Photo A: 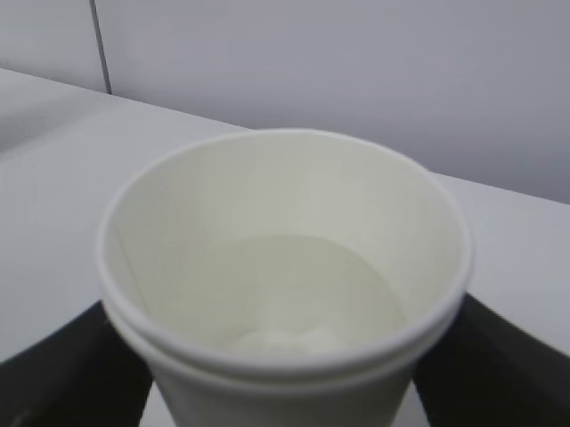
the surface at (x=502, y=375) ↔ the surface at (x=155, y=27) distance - 35.8 cm
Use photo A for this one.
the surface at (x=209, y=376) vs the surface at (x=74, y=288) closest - The surface at (x=209, y=376)
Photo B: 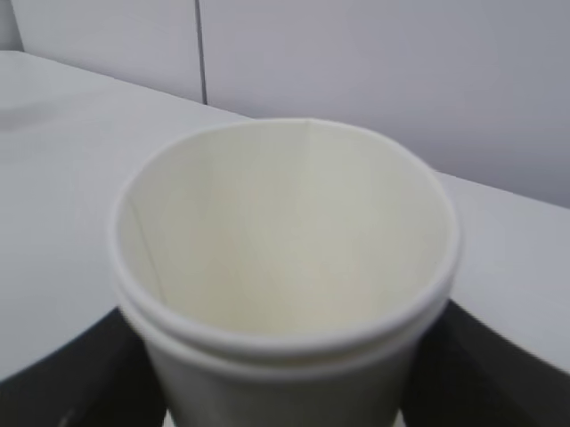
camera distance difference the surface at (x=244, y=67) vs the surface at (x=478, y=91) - 10.8 cm
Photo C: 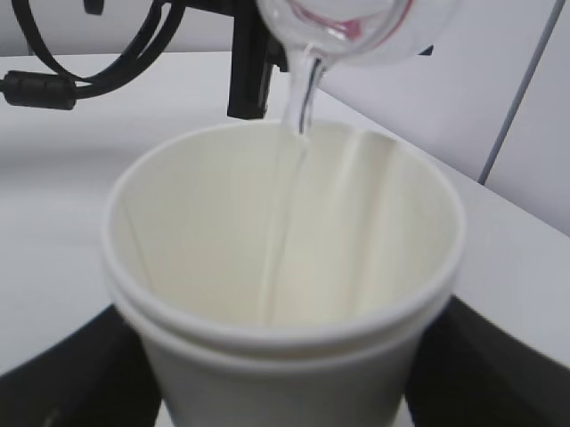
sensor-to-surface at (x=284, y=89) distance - 56.2 cm
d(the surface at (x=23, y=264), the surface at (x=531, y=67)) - 38.6 cm
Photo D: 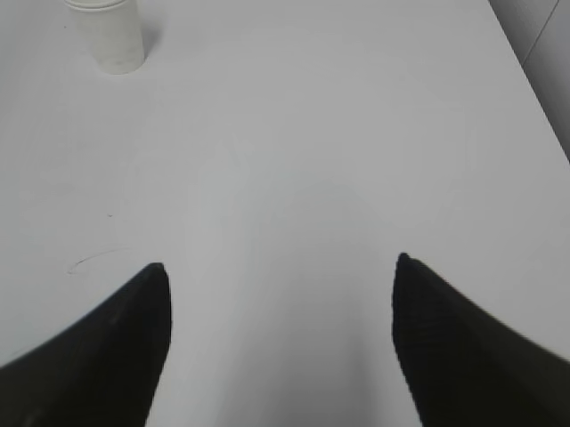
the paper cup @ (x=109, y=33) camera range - 44.7 cm
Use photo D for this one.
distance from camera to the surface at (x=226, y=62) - 50.4 cm
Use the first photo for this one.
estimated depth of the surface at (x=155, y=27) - 35.5 cm
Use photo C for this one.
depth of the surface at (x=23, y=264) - 25.1 cm
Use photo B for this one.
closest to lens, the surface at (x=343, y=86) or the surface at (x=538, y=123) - The surface at (x=538, y=123)
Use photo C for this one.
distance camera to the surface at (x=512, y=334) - 24.7 cm
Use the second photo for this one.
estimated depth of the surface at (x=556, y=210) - 25.2 cm
